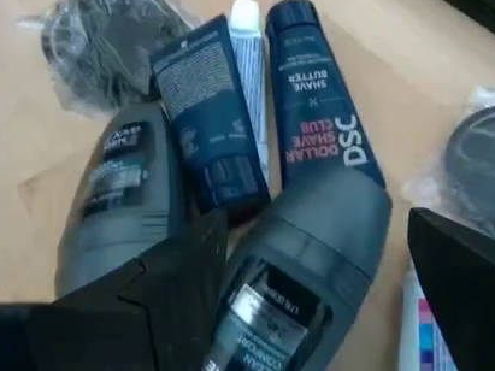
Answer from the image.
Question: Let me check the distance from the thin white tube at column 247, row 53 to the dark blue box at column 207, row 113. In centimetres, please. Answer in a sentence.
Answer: The thin white tube at column 247, row 53 and the dark blue box are 4.8 centimeters apart.

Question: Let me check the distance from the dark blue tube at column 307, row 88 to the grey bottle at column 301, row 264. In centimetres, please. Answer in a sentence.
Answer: The dark blue tube at column 307, row 88 and the grey bottle are 9.1 centimeters apart.

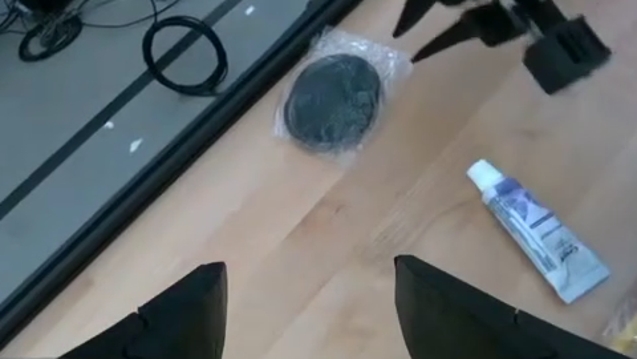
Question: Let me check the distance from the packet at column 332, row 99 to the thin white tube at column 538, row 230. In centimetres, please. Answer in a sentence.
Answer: The packet and the thin white tube are 18.2 centimeters apart.

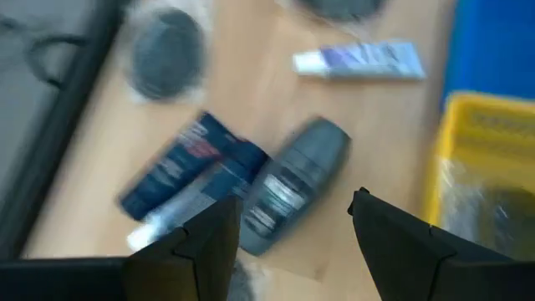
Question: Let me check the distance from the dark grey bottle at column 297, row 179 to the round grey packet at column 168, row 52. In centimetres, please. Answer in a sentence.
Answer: The dark grey bottle and the round grey packet are 17.8 centimeters apart.

